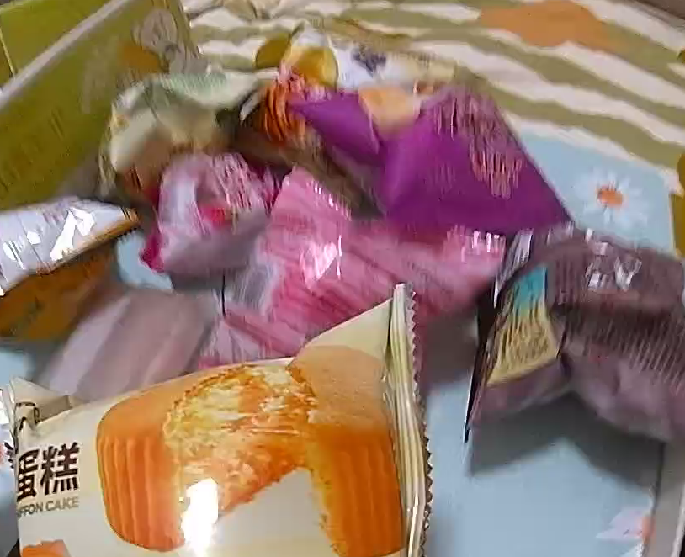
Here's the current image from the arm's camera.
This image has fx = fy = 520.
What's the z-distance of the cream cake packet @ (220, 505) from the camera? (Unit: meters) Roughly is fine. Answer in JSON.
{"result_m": 0.07}
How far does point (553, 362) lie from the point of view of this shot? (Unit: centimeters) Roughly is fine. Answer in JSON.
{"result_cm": 17}
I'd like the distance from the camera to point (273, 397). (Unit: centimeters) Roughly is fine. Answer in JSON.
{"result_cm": 8}
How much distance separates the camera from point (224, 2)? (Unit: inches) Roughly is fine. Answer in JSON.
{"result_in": 41}
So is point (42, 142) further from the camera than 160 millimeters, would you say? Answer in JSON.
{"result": true}
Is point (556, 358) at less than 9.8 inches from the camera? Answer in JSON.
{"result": true}
